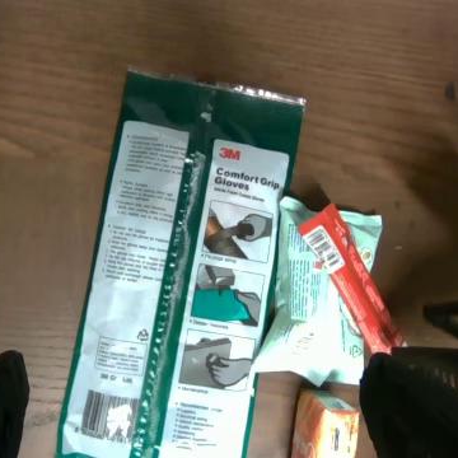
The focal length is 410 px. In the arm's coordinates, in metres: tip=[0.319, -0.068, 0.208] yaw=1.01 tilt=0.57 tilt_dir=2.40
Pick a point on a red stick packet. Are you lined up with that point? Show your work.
Red stick packet: at (325, 230)
Spot straight below the gripper: (157, 305)
Gap right in the image ≈ 0.113 m
Gap up in the image ≈ 0.053 m
Image right, in the arm's axes = (cos(yaw), sin(yaw)) = (cos(1.01), sin(1.01)) = (0.532, 0.847)
Image up, in the arm's axes = (-sin(yaw), cos(yaw)) = (-0.847, 0.532)
Move = gap right * image right + gap up * image up = 0.113 * (0.532, 0.847) + 0.053 * (-0.847, 0.532) = (0.015, 0.124) m
Goal = tip + move = (0.319, -0.068) + (0.015, 0.124) = (0.334, 0.056) m
Length of the move = sqrt(0.015^2 + 0.124^2) = 0.125 m
Lined up (within 0.02 m)? 0.125 >= 0.02, so no
